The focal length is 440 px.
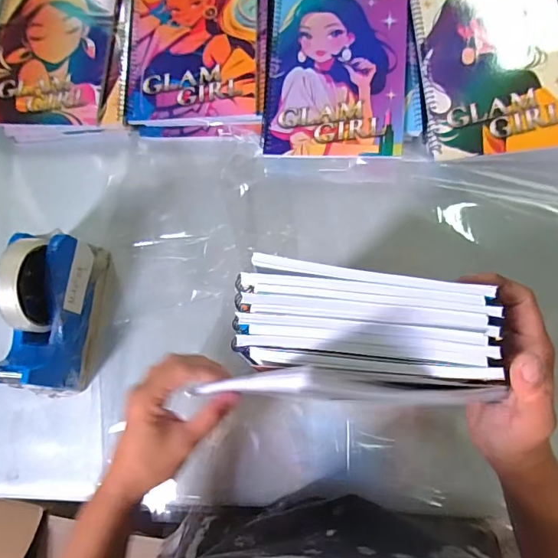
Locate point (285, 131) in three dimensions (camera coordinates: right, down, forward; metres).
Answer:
(0.007, -0.158, 0.491)

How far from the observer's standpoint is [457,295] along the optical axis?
0.264m

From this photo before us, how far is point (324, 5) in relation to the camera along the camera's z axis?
526 mm

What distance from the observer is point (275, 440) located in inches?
17.39

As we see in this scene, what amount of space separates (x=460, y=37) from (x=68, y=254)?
46.8cm

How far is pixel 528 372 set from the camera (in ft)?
0.763

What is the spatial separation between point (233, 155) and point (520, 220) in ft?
1.020

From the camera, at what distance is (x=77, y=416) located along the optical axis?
461 millimetres

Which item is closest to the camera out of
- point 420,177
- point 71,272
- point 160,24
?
point 71,272

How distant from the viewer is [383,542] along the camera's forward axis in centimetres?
28.1

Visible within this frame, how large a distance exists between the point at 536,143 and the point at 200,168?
1.157ft

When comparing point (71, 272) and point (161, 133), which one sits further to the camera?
point (161, 133)

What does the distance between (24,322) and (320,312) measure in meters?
0.289

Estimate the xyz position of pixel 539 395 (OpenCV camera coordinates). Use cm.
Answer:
(13.9, 6.3, 23.7)

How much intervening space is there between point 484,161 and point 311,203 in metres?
0.180

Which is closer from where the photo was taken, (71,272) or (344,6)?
(71,272)

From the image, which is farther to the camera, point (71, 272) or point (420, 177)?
point (420, 177)

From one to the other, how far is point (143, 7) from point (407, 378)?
1.751ft

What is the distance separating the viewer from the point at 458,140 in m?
0.468

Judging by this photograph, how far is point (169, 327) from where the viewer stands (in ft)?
1.584

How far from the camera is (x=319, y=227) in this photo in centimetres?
48.9

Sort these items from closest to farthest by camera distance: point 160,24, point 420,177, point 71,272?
point 71,272
point 420,177
point 160,24

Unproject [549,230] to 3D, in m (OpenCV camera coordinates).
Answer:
(0.276, -0.048, 0.463)
